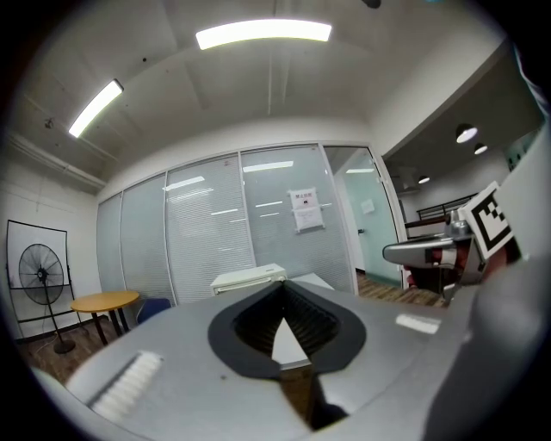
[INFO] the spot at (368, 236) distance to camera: 204 centimetres
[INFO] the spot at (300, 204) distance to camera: 142 centimetres
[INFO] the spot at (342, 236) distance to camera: 139 centimetres
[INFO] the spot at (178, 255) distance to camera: 127 centimetres
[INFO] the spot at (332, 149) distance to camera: 169 centimetres
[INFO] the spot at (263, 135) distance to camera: 156 centimetres
